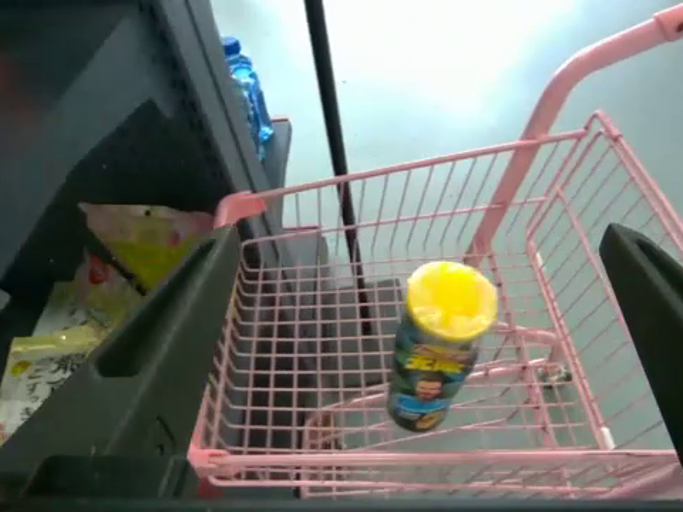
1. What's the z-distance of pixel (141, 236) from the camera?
22.7 in.
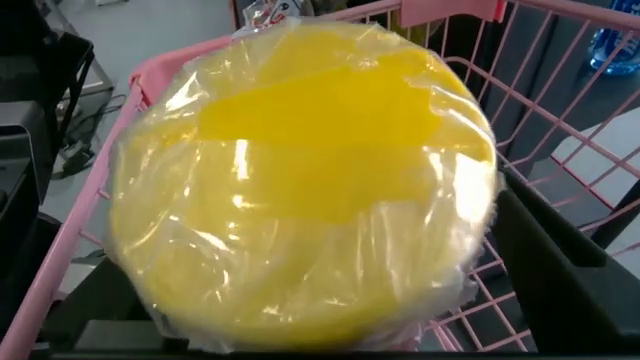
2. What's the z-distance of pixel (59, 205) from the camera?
49.7 in.
